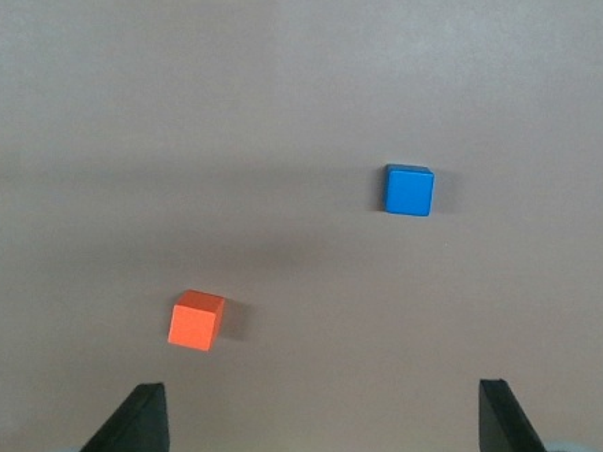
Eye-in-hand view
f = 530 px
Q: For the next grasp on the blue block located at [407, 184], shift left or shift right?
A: right
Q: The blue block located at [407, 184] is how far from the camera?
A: approximately 23.1 inches
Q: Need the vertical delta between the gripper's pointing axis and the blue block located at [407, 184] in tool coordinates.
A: 0.9 inches up
